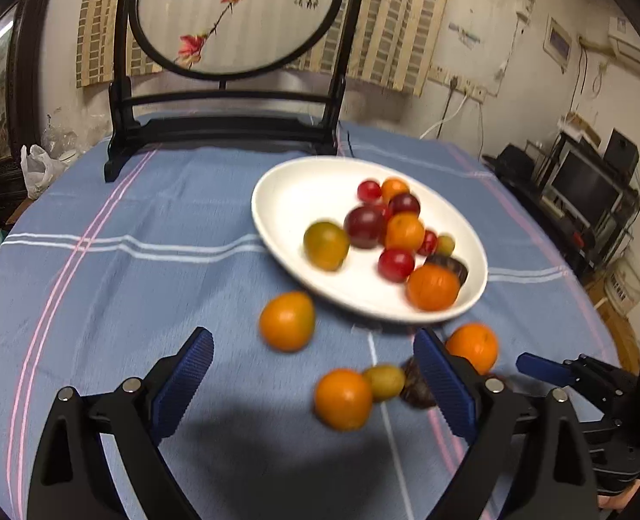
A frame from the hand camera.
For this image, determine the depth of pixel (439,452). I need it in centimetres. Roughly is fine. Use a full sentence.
Pixel (439,452) lies at roughly 13 centimetres from the camera.
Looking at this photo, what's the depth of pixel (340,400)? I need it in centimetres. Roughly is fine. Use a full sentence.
Seen from the camera, pixel (340,400) lies at a depth of 13 centimetres.
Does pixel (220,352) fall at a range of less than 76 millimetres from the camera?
No.
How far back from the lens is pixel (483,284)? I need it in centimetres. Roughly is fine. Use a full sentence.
Pixel (483,284) appears at a camera distance of 21 centimetres.
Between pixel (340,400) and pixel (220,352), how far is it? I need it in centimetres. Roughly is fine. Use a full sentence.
Pixel (220,352) and pixel (340,400) are 9 centimetres apart.
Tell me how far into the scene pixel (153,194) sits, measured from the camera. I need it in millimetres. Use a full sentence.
Pixel (153,194) has a depth from the camera of 266 millimetres.
